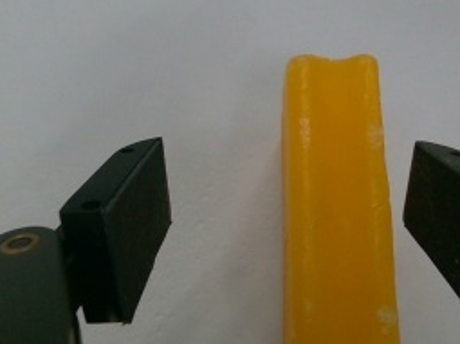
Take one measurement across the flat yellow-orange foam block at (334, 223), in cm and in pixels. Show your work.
Actual size ≈ 3.1 cm
Edge pixels: (285, 226), (391, 221)
Apparent size = √((391 - 285)² + (226 - 221)²) = 106 px
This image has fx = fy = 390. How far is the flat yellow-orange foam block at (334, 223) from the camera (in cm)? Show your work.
Distance = focal length × actual size / apparent size = 390 × 3.1 / 106 = 11.4 cm
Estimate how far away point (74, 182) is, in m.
0.18
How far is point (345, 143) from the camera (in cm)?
12.2
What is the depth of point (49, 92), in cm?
19.6
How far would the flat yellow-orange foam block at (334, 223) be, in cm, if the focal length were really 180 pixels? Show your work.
Distance = focal length × actual size / apparent size = 180 × 3.1 / 106 = 5.3 cm
